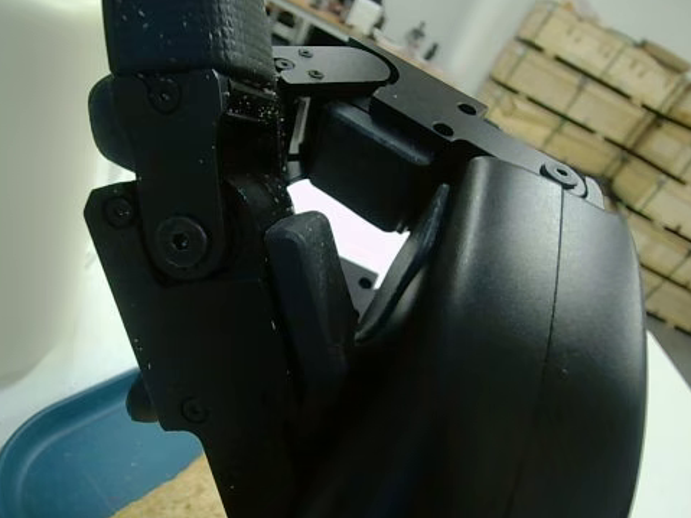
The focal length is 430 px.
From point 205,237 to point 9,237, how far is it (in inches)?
4.73

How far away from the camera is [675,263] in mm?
2584

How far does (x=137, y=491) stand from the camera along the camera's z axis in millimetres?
170

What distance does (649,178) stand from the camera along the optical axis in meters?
2.464

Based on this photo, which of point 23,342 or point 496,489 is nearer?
point 496,489

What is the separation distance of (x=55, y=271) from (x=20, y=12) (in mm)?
93

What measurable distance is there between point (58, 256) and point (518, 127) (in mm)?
2880

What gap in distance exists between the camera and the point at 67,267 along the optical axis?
173 mm

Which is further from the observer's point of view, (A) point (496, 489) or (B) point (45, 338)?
(B) point (45, 338)

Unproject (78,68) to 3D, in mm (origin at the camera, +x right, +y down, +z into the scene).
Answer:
(-82, -58, 131)

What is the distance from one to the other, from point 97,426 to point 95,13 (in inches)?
6.18

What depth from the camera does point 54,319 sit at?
181 mm

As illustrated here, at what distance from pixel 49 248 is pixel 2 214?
0.072 ft

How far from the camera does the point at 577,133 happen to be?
2611mm

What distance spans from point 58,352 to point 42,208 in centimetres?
8.6

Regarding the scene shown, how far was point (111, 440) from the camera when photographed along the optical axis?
180 mm

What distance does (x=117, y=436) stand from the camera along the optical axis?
0.182 metres

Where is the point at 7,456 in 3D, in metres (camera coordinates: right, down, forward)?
(-0.125, 0.073, 0.157)

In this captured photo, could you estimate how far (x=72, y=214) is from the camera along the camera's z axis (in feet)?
0.526

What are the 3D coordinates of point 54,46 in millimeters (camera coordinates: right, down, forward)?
(-83, -61, 122)
